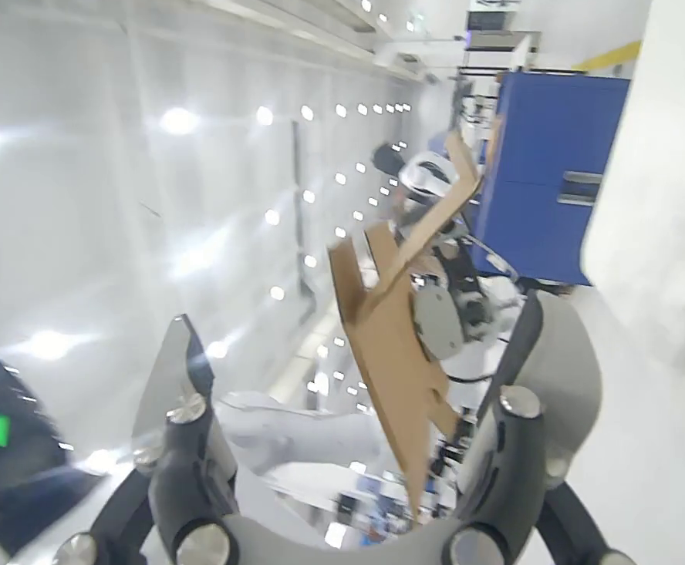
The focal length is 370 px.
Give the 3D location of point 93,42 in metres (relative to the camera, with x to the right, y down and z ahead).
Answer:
(-2.459, -2.415, 3.613)

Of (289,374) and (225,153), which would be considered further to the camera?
(289,374)

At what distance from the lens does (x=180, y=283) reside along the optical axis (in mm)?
4621

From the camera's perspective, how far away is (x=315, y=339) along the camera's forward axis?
23.064 ft

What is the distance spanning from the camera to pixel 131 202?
13.228 feet

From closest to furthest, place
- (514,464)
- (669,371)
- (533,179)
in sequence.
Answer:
(514,464)
(669,371)
(533,179)

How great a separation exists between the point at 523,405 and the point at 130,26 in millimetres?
5286

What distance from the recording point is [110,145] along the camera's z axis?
3.82 m

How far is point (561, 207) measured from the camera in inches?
44.82

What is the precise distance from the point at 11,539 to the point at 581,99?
1.52 m

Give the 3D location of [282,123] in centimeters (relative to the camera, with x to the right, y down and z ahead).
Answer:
(-89.3, -266.6, 624.7)

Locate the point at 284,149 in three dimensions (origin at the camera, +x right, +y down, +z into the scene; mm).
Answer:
(-870, -2255, 6313)

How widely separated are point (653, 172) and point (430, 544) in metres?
0.57

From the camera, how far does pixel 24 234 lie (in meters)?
3.17

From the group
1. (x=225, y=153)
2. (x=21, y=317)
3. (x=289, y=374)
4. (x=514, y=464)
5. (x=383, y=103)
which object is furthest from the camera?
(x=383, y=103)

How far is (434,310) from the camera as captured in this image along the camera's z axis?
0.34 m

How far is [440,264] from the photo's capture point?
364 millimetres

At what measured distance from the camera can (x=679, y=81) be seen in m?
0.42

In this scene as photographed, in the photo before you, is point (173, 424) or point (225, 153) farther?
point (225, 153)

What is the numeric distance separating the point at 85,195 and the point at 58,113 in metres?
0.77

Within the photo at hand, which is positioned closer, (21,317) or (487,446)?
(487,446)

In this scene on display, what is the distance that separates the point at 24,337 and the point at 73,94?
2356 millimetres

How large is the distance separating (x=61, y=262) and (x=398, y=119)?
24.002ft
